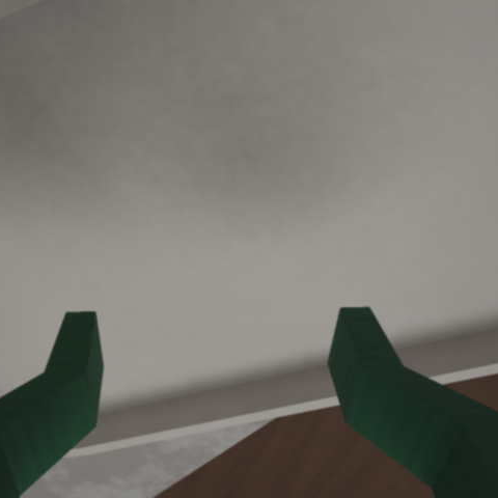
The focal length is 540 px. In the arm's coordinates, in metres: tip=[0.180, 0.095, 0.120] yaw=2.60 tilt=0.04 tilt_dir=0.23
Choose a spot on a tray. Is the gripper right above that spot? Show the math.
Tray: at (203, 193)
Spot straight below the gripper: (210, 231)
Error right in the image ≈ -0.002 m
Error up in the image ≈ 0.015 m
Image right, in the arm's axes = (cos(yaw), sin(yaw)) = (cos(2.60), sin(2.60)) = (-0.857, 0.516)
Image up, in the arm's axes = (-sin(yaw), cos(yaw)) = (-0.516, -0.857)
Move = error right × image right + error up × image up = -0.002 × (-0.857, 0.516) + 0.015 × (-0.516, -0.857) = (-0.006, -0.014) m
Goal = tip + move = (0.180, 0.095) + (-0.006, -0.014) = (0.174, 0.081) m
Length of the move = √((-0.006)² + (-0.014)²) = 0.015 m
Lined up (within 0.02 m)? 0.015 < 0.02, so yes
